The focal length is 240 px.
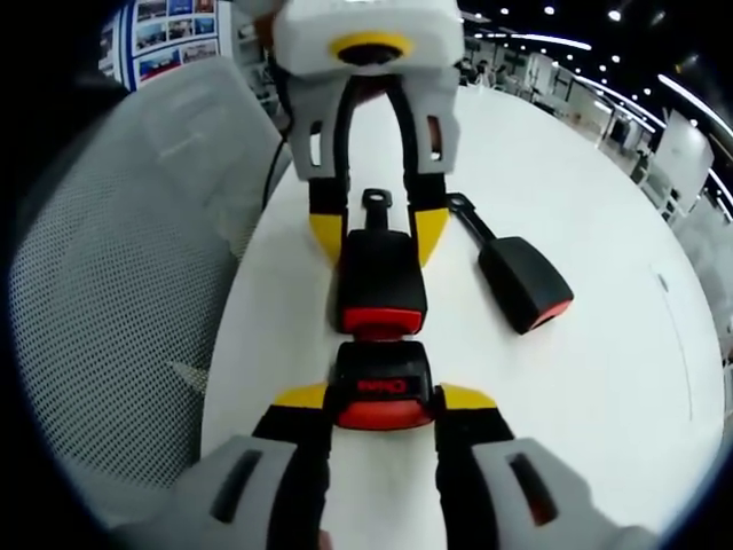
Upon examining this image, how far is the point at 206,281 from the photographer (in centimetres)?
17.0

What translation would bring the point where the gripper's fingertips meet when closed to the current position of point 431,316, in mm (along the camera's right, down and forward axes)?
(35, -38, 33)

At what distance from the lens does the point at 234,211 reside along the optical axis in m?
0.208

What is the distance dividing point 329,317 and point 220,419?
4.02 inches

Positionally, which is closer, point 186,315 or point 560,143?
point 186,315

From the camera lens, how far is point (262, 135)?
0.787 feet

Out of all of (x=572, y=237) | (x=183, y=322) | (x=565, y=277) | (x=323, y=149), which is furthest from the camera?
(x=572, y=237)

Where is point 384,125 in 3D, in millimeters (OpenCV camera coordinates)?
(20, -285, 377)

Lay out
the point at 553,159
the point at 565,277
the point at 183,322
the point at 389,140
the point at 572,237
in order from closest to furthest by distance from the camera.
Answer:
the point at 183,322 < the point at 565,277 < the point at 572,237 < the point at 389,140 < the point at 553,159

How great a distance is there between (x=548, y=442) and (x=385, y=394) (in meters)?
0.123

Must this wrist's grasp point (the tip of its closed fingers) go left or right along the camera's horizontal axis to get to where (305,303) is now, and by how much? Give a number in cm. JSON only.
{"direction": "left", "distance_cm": 5.1}

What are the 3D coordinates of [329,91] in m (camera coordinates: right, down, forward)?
(-0.023, -0.099, 0.096)

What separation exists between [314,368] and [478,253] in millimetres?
157

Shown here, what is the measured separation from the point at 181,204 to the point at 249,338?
0.127 meters

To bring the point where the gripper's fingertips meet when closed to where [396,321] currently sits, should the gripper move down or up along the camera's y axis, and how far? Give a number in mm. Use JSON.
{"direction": "up", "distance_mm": 40}

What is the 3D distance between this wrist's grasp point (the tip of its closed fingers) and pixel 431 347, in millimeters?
43

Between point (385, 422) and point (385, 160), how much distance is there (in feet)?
0.943

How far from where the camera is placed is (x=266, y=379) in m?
0.130

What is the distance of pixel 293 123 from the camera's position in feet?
0.342

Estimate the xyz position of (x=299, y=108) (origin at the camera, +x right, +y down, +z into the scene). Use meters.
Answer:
(-0.040, -0.093, 0.102)

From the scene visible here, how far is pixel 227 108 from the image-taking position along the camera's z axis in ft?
0.590

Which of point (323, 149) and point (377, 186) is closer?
point (323, 149)

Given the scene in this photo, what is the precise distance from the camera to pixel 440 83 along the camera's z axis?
93 mm

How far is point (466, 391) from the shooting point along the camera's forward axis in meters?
0.094

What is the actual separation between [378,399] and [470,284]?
114 millimetres

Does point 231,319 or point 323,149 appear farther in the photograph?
point 231,319

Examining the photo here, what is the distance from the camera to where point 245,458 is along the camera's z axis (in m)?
0.048
